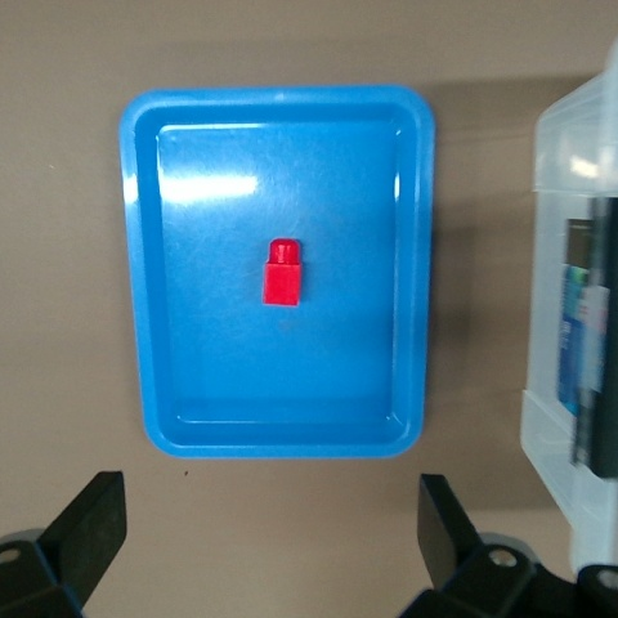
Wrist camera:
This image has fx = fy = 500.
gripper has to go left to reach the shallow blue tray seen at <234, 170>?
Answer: yes
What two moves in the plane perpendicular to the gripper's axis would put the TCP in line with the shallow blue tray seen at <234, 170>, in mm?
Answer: 51 to the left and 166 up
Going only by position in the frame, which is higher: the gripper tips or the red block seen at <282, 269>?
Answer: the red block seen at <282, 269>
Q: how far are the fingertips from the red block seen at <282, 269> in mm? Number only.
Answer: 288
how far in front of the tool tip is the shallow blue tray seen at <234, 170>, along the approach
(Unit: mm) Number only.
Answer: 298
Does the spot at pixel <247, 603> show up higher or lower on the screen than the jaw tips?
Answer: lower
